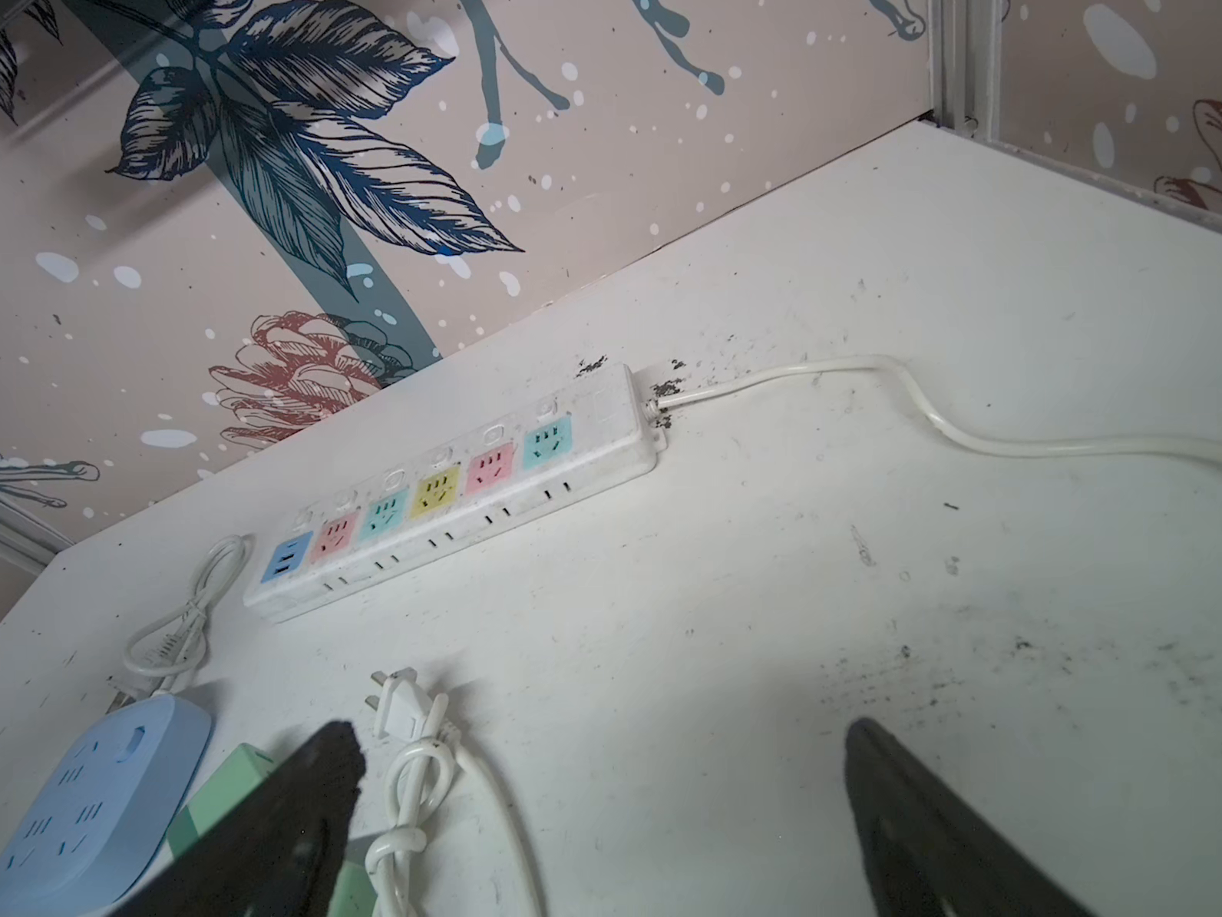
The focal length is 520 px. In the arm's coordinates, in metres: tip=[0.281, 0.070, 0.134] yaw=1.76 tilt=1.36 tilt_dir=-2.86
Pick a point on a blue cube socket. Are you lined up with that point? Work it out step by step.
Blue cube socket: at (288, 554)
Going straight down, the gripper lands at: (758, 897)
Gap right in the image ≈ -0.283 m
Gap up in the image ≈ 0.203 m
Image right, in the arm's axes = (cos(yaw), sin(yaw)) = (cos(1.76), sin(1.76)) = (-0.188, 0.982)
Image up, in the arm's axes = (-sin(yaw), cos(yaw)) = (-0.982, -0.188)
Move = gap right × image right + gap up × image up = -0.283 × (-0.188, 0.982) + 0.203 × (-0.982, -0.188) = (-0.146, -0.316) m
Goal = tip + move = (0.281, 0.070) + (-0.146, -0.316) = (0.135, -0.246) m
Length of the move = √((-0.146)² + (-0.316)²) = 0.348 m
Lined up (within 0.02 m)? 0.348 ≥ 0.02, so no
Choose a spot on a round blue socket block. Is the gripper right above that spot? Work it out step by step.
Round blue socket block: at (77, 854)
Going straight down, the gripper lands at: (758, 897)
Gap right in the image ≈ -0.337 m
Gap up in the image ≈ 0.042 m
Image right, in the arm's axes = (cos(yaw), sin(yaw)) = (cos(1.76), sin(1.76)) = (-0.188, 0.982)
Image up, in the arm's axes = (-sin(yaw), cos(yaw)) = (-0.982, -0.188)
Move = gap right × image right + gap up × image up = -0.337 × (-0.188, 0.982) + 0.042 × (-0.982, -0.188) = (0.022, -0.339) m
Goal = tip + move = (0.281, 0.070) + (0.022, -0.339) = (0.303, -0.269) m
Length of the move = √(0.022² + (-0.339)²) = 0.340 m
Lined up (within 0.02 m)? 0.340 ≥ 0.02, so no
